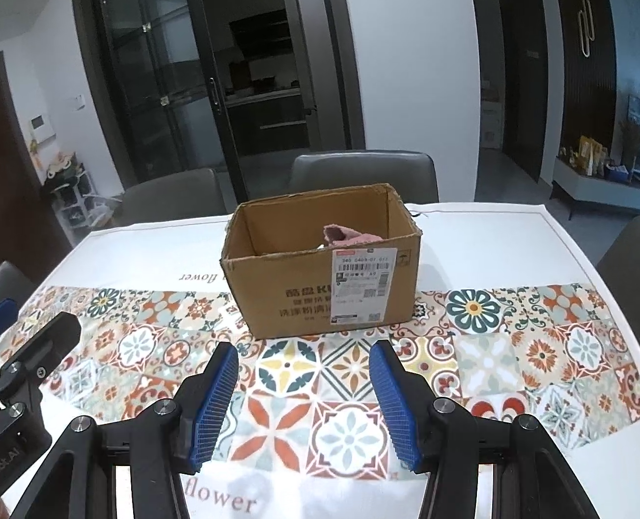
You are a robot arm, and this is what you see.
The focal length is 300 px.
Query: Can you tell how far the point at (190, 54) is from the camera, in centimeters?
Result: Approximately 125.1 centimeters.
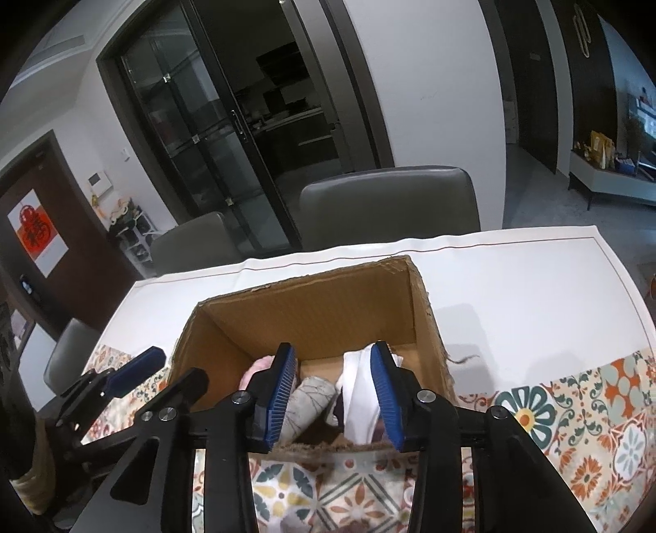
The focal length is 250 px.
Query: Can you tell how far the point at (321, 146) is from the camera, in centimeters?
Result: Approximately 286.1 centimeters.
